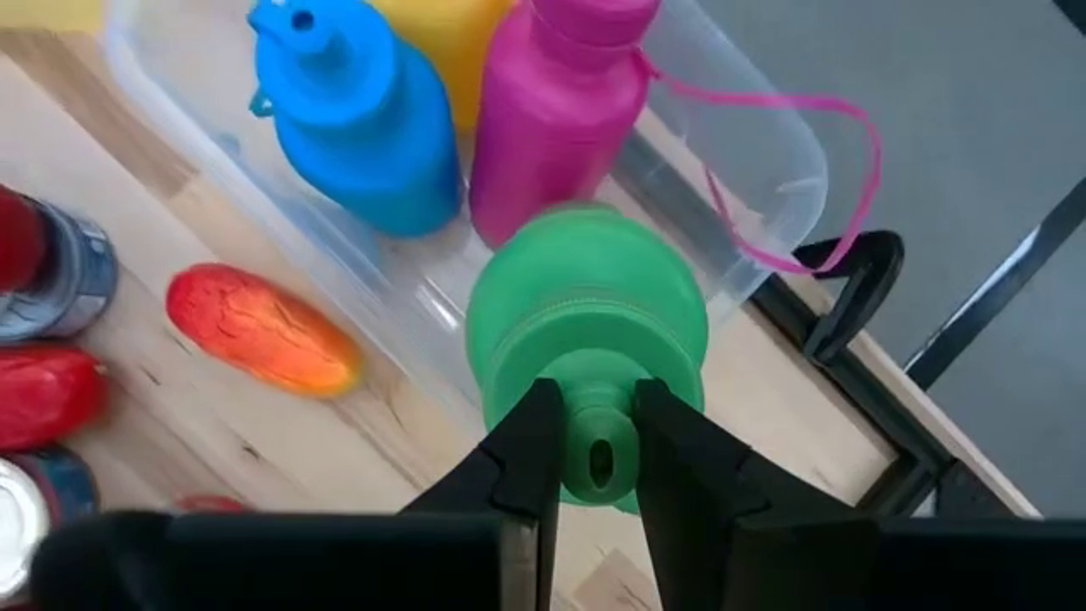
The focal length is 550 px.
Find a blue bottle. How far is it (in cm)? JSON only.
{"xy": [352, 95], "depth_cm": 18.1}
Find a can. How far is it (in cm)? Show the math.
Position in the image: (46, 311)
Opposite edges: (49, 336), (74, 217)
Span in pixels = sqrt((74 - 49)^2 + (336 - 217)^2) = 122 px
True span ≈ 7.1 cm
Depth = focal length * true span / span in pixels = 550 * 7.1 / 122 = 32.0 cm
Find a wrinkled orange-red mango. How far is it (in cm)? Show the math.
Position in the image: (250, 323)
Opposite edges: (172, 282), (359, 379)
Span in pixels = sqrt((359 - 172)^2 + (379 - 282)^2) = 211 px
True span ≈ 11.7 cm
Depth = focal length * true span / span in pixels = 550 * 11.7 / 211 = 30.5 cm
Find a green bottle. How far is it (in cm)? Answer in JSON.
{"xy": [586, 311], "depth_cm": 11.8}
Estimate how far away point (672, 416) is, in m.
0.086
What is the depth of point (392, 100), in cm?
19.0
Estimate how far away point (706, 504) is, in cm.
6.5
